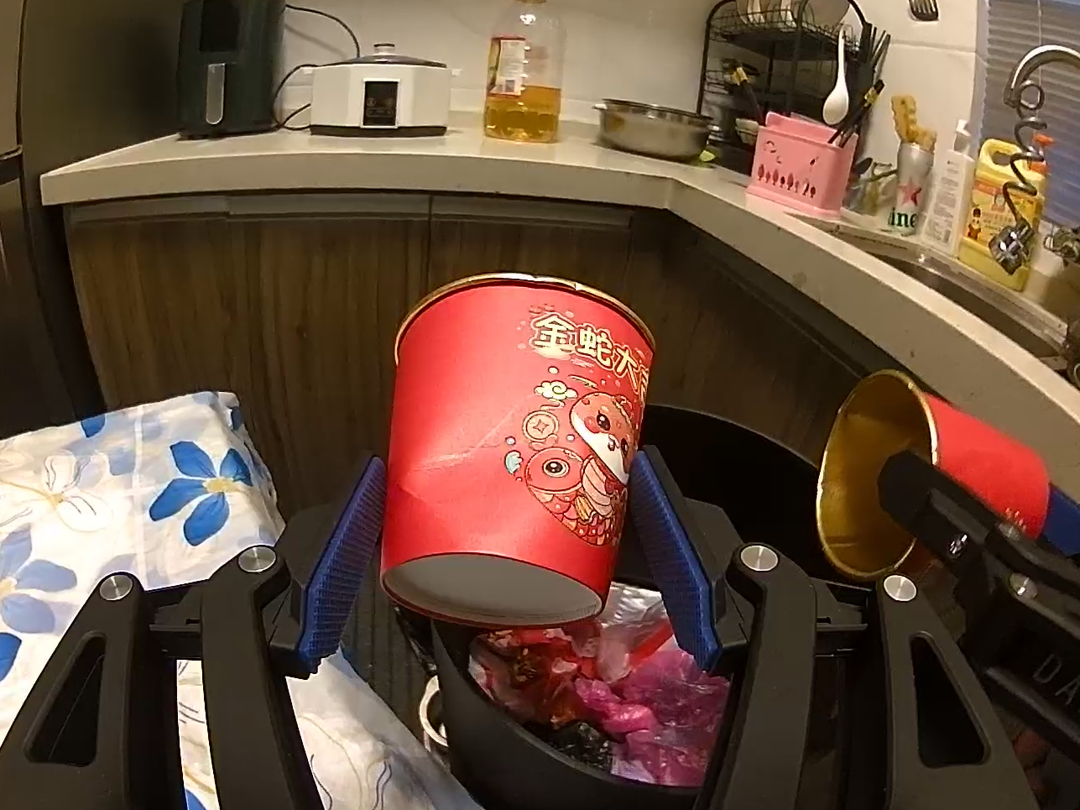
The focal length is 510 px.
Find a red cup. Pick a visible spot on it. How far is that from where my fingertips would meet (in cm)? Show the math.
Where the fingertips would meet: pixel (508, 468), depth: about 13.1 cm
Red cup: pixel (521, 385), depth: about 11.8 cm
Forward = object depth - fingertip depth = 11.8 - 13.1 = -1.3 cm
Right of the fingertips: about 0.3 cm
Down from the fingertips: about -2.3 cm
Straight-line distance = sqrt(forward^2 + right^2 + down^2) = sqrt((-1.3)^2 + 0.3^2 + (-2.3)^2) = 2.7 cm
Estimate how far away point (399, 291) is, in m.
0.715
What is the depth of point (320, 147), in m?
0.661
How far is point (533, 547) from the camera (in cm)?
9.4
